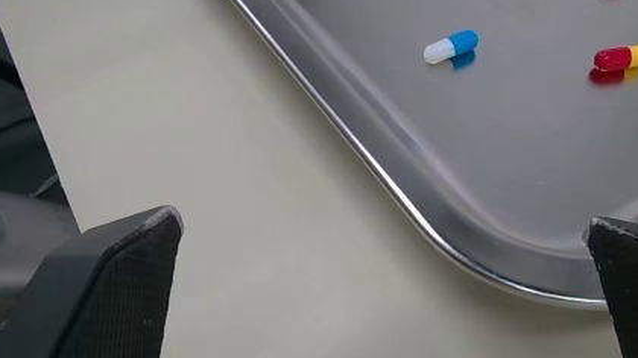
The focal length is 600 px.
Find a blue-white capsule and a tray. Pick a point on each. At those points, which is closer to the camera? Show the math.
Blue-white capsule: at (459, 43), depth ~ 20.8 cm
Tray: at (345, 6), depth ~ 23.4 cm
Comparison: 20.8 < 23.4
Answer: blue-white capsule
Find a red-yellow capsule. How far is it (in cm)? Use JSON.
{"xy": [622, 58], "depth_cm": 19.7}
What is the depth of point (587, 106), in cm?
19.5
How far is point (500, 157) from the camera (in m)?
0.186
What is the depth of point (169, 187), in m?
0.190
